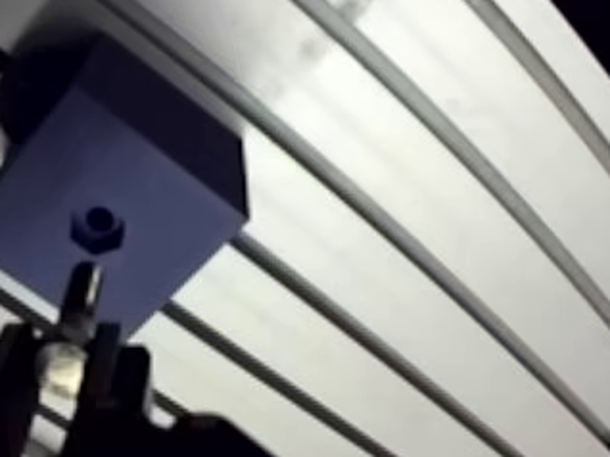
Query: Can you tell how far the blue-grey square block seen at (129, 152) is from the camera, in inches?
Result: 9.3 inches.
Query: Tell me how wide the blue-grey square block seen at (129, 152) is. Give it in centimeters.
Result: 7.4 centimeters.
